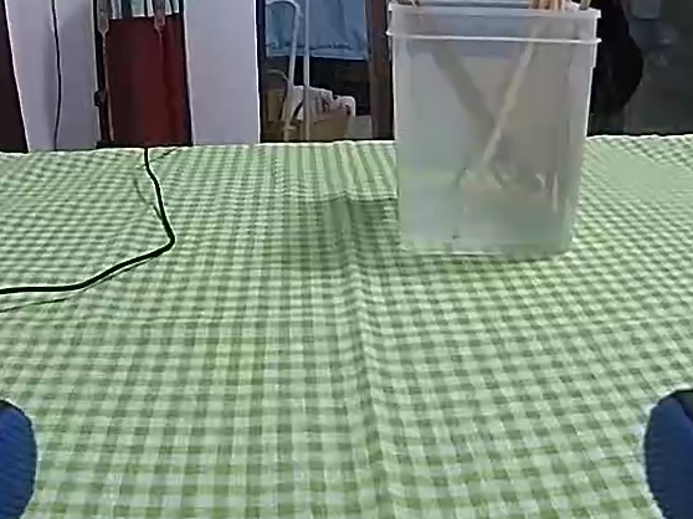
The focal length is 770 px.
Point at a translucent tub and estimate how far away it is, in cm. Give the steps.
Location: (489, 129)
Edge pixels: (394, 124), (589, 124)
Size in pixels = 589 - 394 = 195 px
Actual size: about 13.8 cm
Distance = focal length * actual size / size in pixels = 770 * 13.8 / 195 = 54.5 cm
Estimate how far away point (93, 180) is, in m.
0.72
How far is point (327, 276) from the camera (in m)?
0.51
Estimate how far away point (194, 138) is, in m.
2.12
